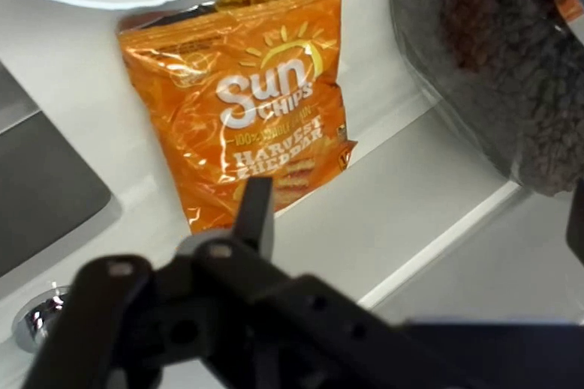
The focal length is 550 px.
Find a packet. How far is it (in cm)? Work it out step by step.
Position in the image: (229, 60)
Edge pixels: (155, 128), (337, 70)
Apparent size = √((337 - 155)² + (128 - 70)²) = 191 px
Real size ≈ 11.0 cm
Distance = focal length · real size / apparent size = 550 · 11.0 / 191 = 31.7 cm
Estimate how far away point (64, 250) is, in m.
0.357
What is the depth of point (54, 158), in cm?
42.6
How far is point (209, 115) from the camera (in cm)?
30.8
